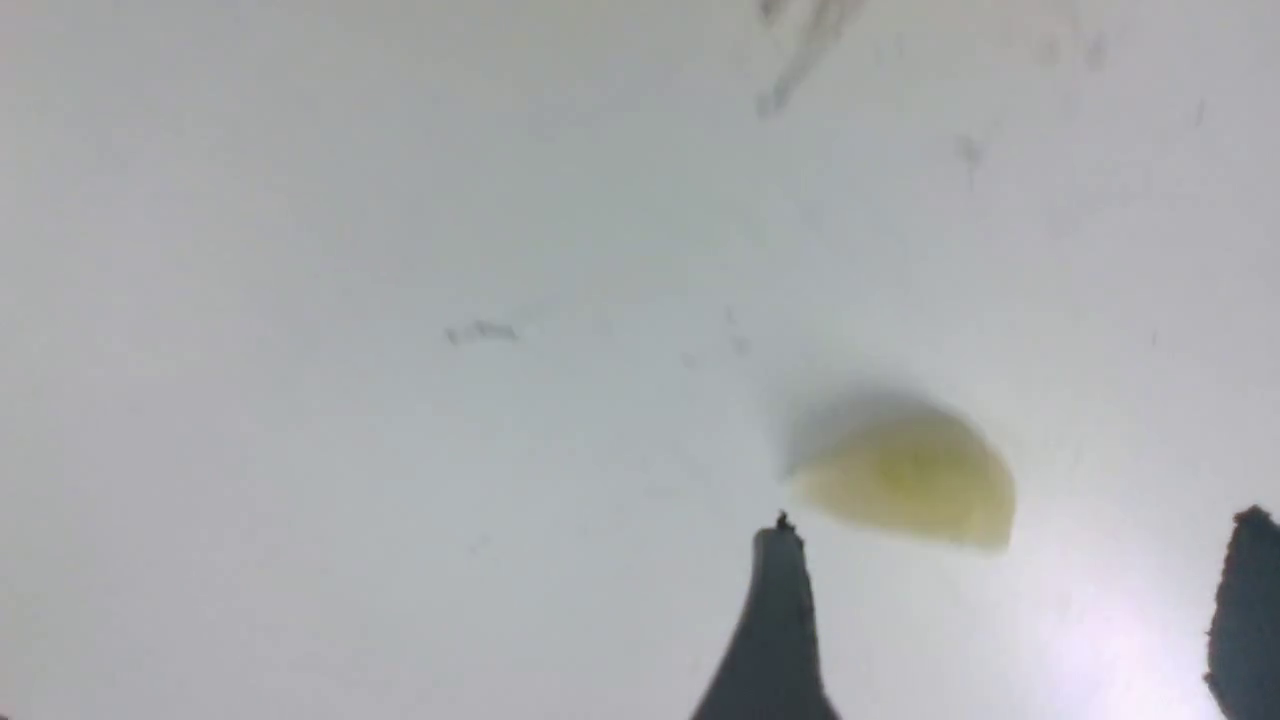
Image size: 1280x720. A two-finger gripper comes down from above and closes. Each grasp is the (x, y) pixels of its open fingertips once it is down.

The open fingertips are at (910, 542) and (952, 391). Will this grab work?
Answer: Yes

